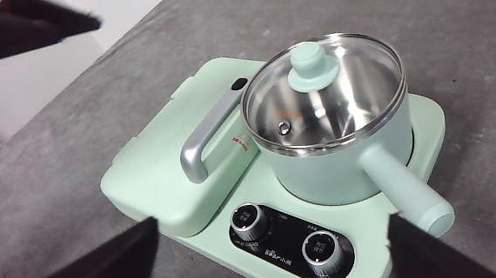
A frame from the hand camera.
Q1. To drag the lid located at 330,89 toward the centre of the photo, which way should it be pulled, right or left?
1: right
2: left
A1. 2

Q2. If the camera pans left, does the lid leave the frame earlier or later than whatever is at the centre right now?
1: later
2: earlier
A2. 2

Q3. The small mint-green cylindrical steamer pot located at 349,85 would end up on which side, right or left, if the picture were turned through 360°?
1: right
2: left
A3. 1

